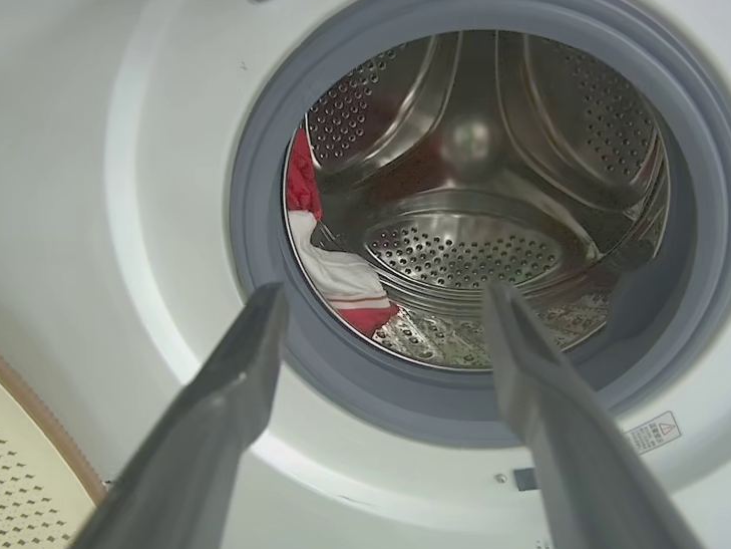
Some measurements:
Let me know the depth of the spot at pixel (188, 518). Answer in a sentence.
Judging by eye, the spot at pixel (188, 518) is 6.8 centimetres from the camera.
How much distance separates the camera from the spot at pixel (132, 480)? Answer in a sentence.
From the lens, the spot at pixel (132, 480) is about 6.9 centimetres away.
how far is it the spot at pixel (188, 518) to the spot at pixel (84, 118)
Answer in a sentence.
The 3D distance between the spot at pixel (188, 518) and the spot at pixel (84, 118) comes to 34.2 centimetres.
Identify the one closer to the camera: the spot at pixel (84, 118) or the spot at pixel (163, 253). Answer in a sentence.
Of the spot at pixel (84, 118) and the spot at pixel (163, 253), the shallower in depth is the spot at pixel (84, 118).
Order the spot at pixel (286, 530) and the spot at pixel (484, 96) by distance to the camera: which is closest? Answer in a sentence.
Depth-wise, of the spot at pixel (286, 530) and the spot at pixel (484, 96), the nearer is the spot at pixel (286, 530).
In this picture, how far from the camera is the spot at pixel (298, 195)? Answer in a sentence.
The spot at pixel (298, 195) is at a depth of 49.7 centimetres.
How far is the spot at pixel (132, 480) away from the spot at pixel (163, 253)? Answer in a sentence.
The real-world distance between the spot at pixel (132, 480) and the spot at pixel (163, 253) is approximately 35.0 centimetres.
